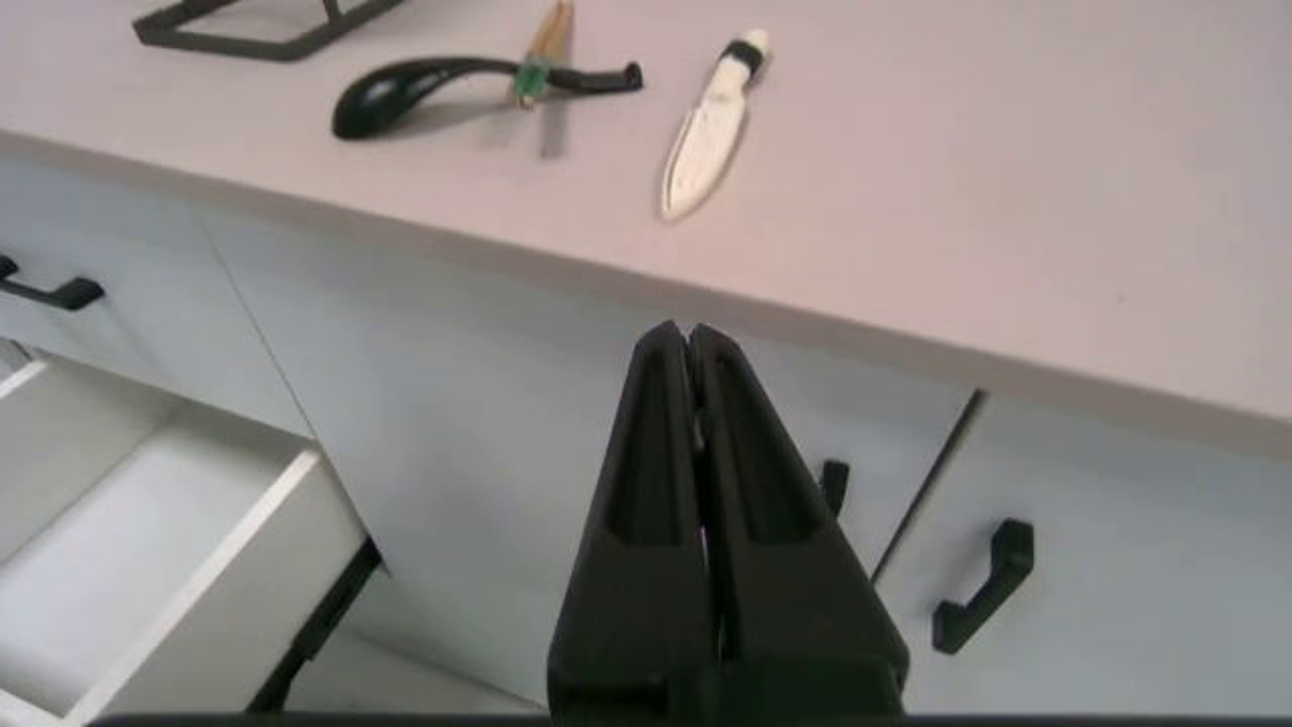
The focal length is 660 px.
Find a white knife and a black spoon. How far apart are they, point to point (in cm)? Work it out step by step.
White knife: pixel (715, 120), depth ≈ 30.0 cm
Black spoon: pixel (388, 91), depth ≈ 31.4 cm
Difference across the image ≈ 15.7 cm
Depth difference = 31.4 − 30.0 = 1.4 cm
Total distance = √(difference across the image² + depth difference²) = √(15.7² + 1.4²) = 15.8 cm
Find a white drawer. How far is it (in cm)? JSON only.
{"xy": [105, 233], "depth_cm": 36.4}
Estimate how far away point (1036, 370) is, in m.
0.223
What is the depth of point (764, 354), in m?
0.270
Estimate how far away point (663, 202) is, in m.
0.272
